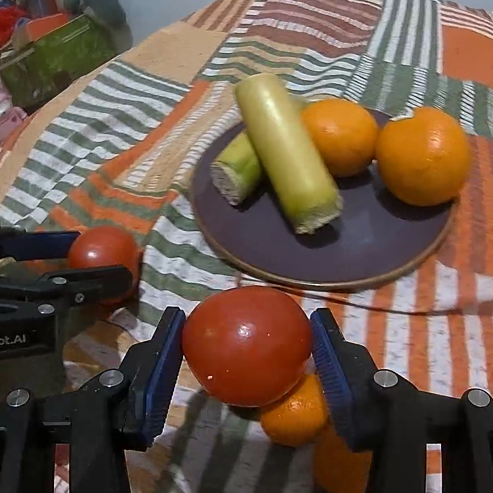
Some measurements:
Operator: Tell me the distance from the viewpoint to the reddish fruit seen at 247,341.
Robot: 10.0 centimeters.
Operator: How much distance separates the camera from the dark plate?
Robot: 19.1 centimeters.
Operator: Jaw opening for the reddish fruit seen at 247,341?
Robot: 4.5 centimeters.
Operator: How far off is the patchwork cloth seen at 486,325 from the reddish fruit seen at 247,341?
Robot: 14.6 centimeters.
